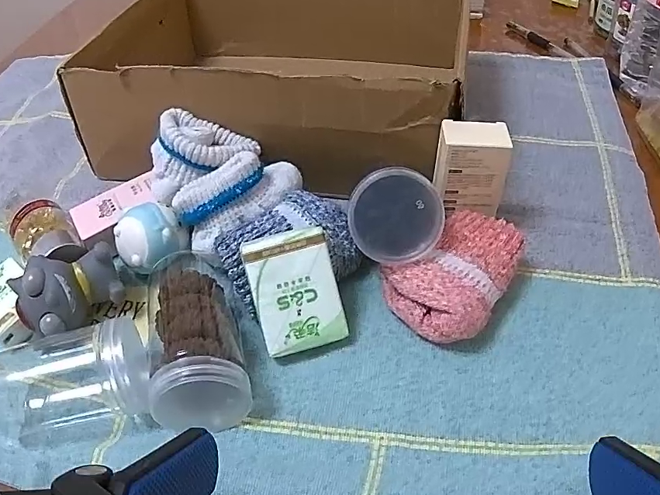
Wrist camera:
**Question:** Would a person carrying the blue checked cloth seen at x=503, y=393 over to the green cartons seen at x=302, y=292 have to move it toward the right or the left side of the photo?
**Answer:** left

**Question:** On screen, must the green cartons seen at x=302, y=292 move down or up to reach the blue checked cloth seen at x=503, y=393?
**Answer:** down

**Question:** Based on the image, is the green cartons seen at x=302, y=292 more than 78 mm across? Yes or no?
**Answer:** no

